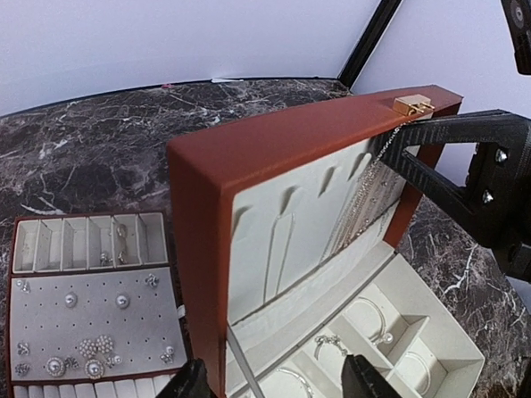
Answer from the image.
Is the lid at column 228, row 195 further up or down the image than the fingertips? up
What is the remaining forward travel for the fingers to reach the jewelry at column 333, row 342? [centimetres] roughly 14.0 centimetres
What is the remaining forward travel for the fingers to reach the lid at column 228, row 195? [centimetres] roughly 0.7 centimetres
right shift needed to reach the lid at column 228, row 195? nope
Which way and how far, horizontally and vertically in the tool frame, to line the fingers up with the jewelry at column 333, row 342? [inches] 2.4 inches to the right and 5.7 inches down
